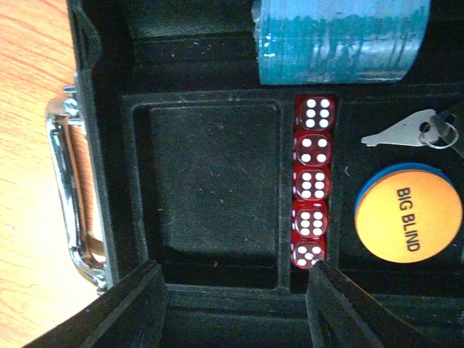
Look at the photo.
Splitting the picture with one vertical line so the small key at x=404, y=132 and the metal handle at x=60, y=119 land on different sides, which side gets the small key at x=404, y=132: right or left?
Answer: right
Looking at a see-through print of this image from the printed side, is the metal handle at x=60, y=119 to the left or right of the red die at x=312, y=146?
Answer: left
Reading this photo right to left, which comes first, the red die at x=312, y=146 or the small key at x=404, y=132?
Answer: the small key
